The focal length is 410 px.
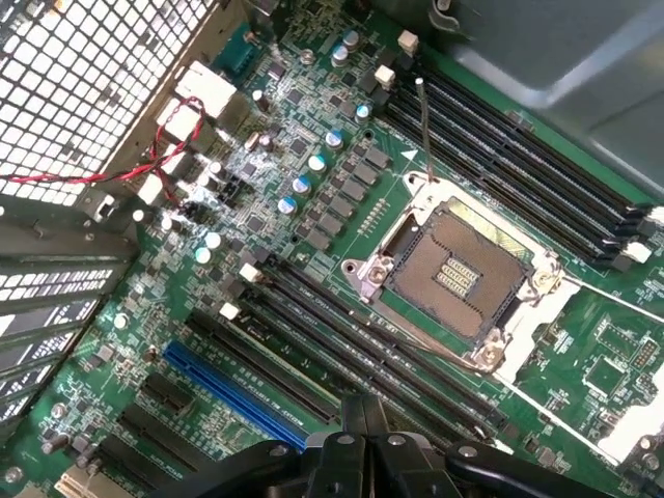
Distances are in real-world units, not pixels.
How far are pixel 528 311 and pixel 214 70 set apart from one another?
202 mm

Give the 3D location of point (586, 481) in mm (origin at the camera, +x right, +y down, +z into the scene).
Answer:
(133, 119, 211)

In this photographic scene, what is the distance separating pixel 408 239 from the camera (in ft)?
0.702

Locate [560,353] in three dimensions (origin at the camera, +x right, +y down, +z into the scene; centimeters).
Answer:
(12.0, 5.2, 21.2)

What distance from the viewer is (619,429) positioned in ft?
0.541

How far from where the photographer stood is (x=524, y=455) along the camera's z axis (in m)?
0.211

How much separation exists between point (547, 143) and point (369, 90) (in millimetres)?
95

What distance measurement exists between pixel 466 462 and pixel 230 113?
17.7 centimetres

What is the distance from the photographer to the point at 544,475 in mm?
90

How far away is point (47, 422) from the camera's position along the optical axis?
0.718ft

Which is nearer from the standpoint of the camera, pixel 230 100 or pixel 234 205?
pixel 230 100

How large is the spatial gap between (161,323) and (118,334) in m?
0.024

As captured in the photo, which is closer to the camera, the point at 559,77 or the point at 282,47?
the point at 559,77

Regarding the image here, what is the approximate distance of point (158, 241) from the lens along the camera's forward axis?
0.717 feet

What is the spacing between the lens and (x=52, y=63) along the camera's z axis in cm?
12.8

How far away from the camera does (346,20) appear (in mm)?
216

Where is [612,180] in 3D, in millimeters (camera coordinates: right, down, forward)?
(147, -38, 210)

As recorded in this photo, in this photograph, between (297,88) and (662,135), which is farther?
(297,88)

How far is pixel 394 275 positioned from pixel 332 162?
2.67 inches

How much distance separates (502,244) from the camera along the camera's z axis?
21.2 cm

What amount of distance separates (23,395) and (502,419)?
0.788 ft
